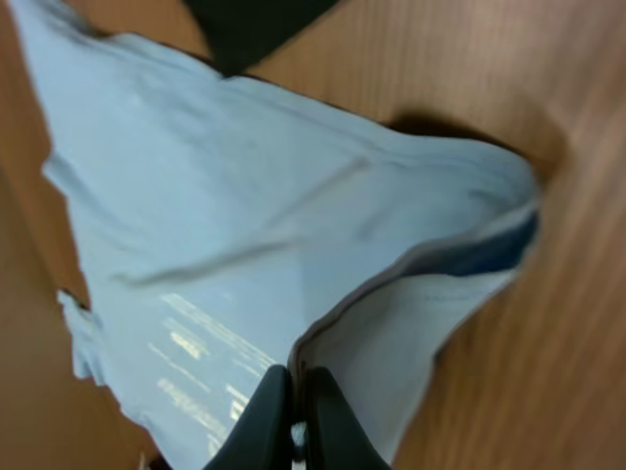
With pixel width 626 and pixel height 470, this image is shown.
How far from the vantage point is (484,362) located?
9.14 inches

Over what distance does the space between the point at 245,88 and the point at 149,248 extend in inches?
8.35

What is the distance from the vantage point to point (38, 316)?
61.3 cm

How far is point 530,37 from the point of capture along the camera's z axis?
150mm

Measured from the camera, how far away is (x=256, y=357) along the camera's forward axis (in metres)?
0.369

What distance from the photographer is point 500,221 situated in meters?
0.181

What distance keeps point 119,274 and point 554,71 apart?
432 mm

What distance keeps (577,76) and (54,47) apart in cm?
34.1

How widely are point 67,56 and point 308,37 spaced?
21.7cm

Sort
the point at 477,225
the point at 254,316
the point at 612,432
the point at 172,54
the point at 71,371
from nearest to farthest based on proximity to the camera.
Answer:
1. the point at 477,225
2. the point at 612,432
3. the point at 172,54
4. the point at 254,316
5. the point at 71,371

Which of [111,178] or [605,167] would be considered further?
[111,178]

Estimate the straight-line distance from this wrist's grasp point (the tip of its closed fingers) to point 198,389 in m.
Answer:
0.432

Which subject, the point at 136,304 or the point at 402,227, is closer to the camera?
the point at 402,227

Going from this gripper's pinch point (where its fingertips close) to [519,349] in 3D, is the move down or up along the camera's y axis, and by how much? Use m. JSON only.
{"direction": "down", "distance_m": 0.023}

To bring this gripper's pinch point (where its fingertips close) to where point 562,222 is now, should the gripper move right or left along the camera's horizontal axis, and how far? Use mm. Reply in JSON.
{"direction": "right", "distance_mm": 105}

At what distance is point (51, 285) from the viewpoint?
2.002 ft

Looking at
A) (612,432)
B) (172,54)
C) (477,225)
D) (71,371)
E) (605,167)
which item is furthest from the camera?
(71,371)

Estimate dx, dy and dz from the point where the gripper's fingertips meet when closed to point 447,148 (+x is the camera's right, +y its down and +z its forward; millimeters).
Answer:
(61, -72, 88)

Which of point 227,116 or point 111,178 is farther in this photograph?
point 111,178

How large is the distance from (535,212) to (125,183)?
0.997 feet

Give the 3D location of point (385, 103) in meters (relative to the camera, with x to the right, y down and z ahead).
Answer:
(0.032, -0.059, 0.191)

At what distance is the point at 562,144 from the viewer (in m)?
0.161

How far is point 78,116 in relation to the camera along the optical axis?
33.8 cm

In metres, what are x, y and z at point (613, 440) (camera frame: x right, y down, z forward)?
(0.148, 0.101, 0.212)

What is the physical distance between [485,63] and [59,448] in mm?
888

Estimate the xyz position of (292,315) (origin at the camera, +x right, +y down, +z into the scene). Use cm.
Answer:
(-1.5, 5.9, 30.9)

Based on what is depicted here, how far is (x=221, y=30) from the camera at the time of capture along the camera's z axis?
21.3cm
